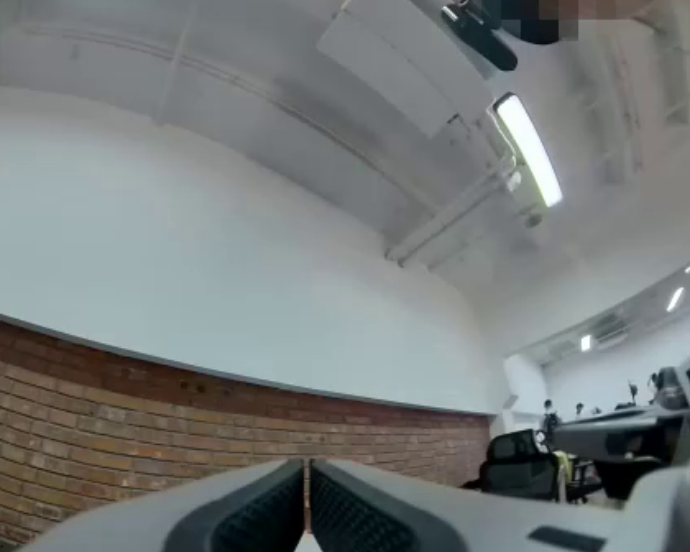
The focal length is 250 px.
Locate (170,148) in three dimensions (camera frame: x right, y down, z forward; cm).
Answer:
(-110.6, -91.8, 137.9)

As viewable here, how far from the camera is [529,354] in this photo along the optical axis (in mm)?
3277

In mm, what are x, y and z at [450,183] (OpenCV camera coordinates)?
(1039, -927, 2428)

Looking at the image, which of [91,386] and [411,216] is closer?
[91,386]

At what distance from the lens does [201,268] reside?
3.440ft

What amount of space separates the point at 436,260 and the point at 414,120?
1754 millimetres

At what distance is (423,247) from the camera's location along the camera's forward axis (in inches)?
91.63

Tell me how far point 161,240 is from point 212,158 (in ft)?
2.965

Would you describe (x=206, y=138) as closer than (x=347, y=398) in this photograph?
No

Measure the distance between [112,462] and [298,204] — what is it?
1.913 meters

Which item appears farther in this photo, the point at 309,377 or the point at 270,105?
the point at 270,105

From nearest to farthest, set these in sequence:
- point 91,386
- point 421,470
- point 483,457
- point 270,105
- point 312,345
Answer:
point 91,386 → point 312,345 → point 421,470 → point 270,105 → point 483,457

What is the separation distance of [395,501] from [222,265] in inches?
49.49

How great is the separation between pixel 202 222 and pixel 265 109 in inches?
40.98

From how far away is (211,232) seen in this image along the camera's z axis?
1.209m

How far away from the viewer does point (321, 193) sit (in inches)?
87.11

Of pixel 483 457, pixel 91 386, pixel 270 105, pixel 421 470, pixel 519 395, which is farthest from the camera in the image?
pixel 519 395

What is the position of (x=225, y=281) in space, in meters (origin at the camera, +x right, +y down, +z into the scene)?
(-0.563, 0.011, 1.101)

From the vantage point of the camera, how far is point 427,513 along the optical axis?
0.161 ft

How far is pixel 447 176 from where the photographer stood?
93.45 inches

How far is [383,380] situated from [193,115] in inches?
89.70

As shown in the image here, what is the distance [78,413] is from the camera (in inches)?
18.74

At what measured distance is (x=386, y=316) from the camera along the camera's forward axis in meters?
1.833
